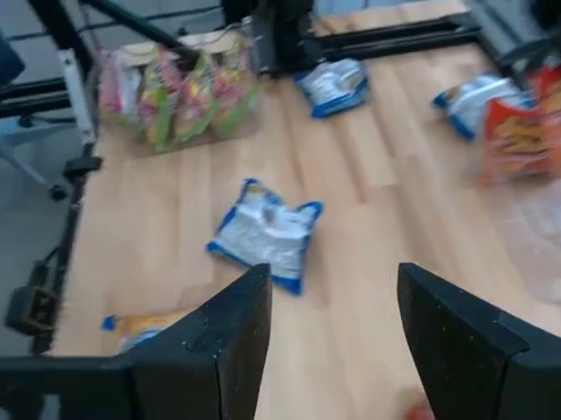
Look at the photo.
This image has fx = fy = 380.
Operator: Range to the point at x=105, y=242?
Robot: 0.540 metres
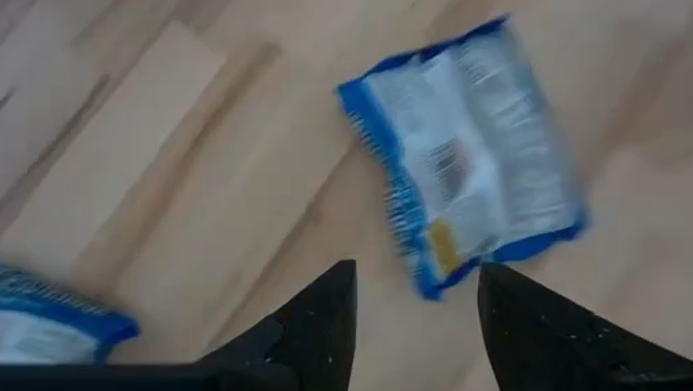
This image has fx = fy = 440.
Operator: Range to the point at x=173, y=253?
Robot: 0.273 metres
